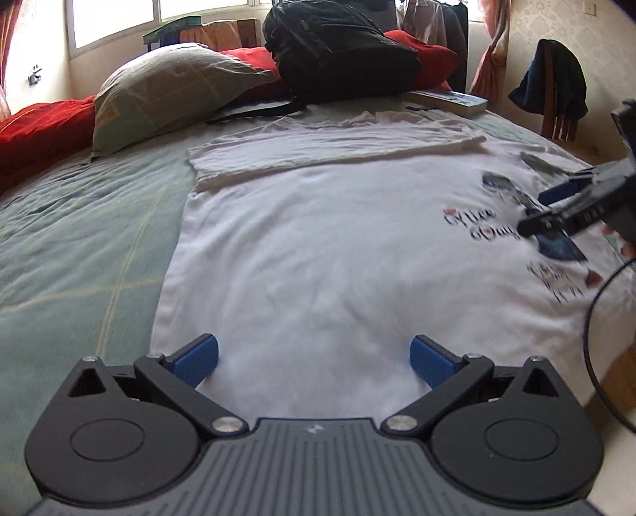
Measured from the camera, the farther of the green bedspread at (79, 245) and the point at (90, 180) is the point at (90, 180).
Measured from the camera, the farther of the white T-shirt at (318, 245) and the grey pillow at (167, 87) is the grey pillow.
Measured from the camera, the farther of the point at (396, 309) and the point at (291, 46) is the point at (291, 46).
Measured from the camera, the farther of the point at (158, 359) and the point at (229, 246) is the point at (229, 246).
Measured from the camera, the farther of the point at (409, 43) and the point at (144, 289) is the point at (409, 43).
